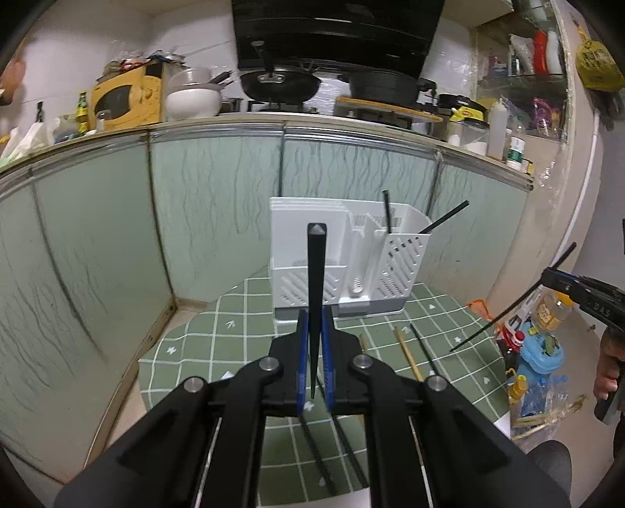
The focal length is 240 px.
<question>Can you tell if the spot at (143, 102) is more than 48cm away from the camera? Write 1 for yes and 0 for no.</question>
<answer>1</answer>
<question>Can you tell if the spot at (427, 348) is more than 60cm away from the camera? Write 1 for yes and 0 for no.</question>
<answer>0</answer>
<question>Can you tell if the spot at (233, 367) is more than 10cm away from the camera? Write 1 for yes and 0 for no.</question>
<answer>1</answer>
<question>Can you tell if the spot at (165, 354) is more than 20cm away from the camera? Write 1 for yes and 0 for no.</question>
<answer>1</answer>
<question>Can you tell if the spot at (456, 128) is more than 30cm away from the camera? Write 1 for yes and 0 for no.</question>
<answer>1</answer>
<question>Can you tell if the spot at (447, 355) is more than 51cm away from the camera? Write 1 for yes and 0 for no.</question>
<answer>0</answer>
